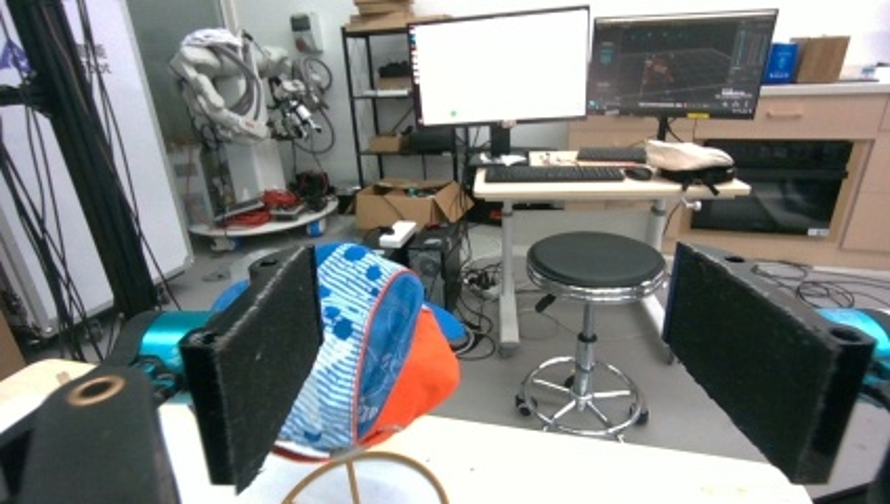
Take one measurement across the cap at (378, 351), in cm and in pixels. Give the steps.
Actual size ≈ 10.9 cm
Opposite edges: (361, 444), (396, 265)
Size in pixels = √((396 - 361)² + (444 - 265)²) = 182 px
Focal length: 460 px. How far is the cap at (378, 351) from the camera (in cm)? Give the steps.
Distance from the camera = focal length · actual size / size in pixels = 460 · 10.9 / 182 = 27.5 cm
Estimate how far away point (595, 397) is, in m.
1.291
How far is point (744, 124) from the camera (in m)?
2.111
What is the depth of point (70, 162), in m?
1.204
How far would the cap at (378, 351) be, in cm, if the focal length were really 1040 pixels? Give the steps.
Distance from the camera = focal length · actual size / size in pixels = 1040 · 10.9 / 182 = 62.3 cm
